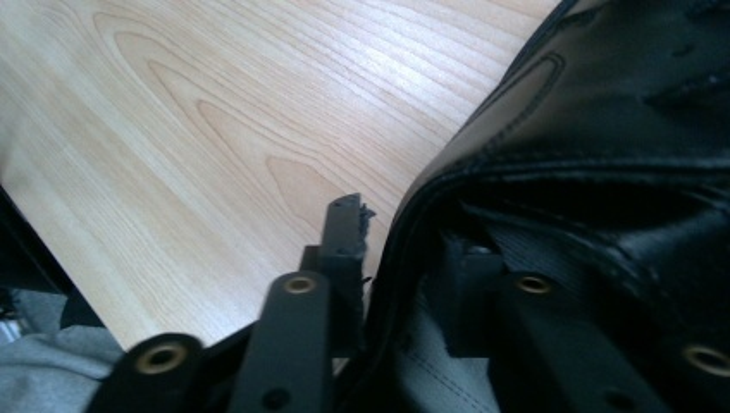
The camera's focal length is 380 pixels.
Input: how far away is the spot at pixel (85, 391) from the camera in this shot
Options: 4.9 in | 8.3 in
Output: 8.3 in
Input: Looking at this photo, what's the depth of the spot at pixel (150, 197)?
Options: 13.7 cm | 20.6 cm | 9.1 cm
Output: 20.6 cm
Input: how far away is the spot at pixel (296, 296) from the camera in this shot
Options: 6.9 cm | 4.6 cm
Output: 6.9 cm
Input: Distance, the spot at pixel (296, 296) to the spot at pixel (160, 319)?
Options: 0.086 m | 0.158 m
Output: 0.158 m
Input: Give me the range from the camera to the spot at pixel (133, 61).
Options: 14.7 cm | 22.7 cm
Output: 22.7 cm
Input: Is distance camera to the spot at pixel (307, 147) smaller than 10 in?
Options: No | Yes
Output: Yes
